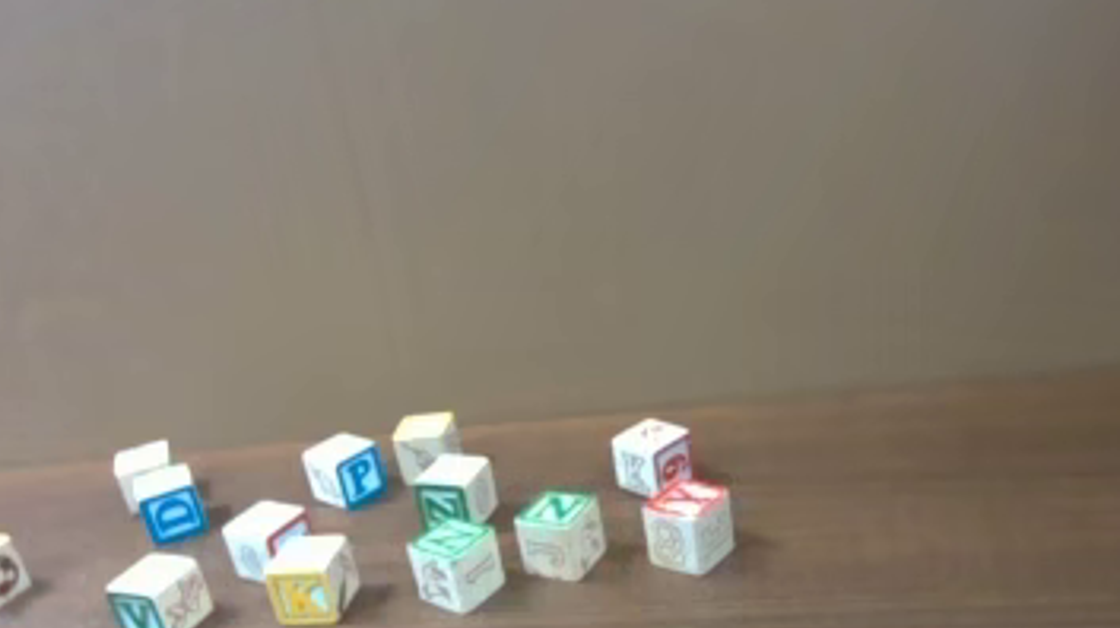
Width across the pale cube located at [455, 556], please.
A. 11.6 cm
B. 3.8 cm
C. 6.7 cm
B
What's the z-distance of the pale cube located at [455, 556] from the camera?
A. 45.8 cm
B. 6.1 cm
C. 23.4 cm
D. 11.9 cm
A
